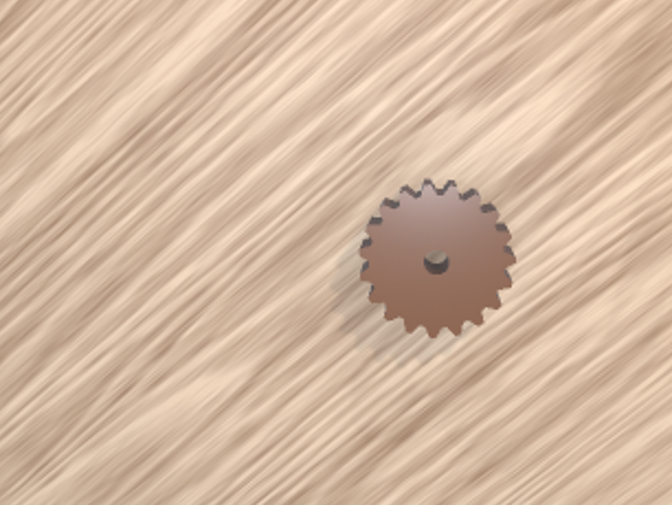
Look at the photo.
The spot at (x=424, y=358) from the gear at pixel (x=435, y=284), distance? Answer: 40 mm
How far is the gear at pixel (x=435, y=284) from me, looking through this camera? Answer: 294 mm
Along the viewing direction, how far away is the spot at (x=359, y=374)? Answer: 325 mm
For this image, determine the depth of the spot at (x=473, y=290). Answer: 293 mm
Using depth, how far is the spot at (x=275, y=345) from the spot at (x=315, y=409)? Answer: 30 mm
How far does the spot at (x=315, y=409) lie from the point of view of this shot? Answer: 330 mm
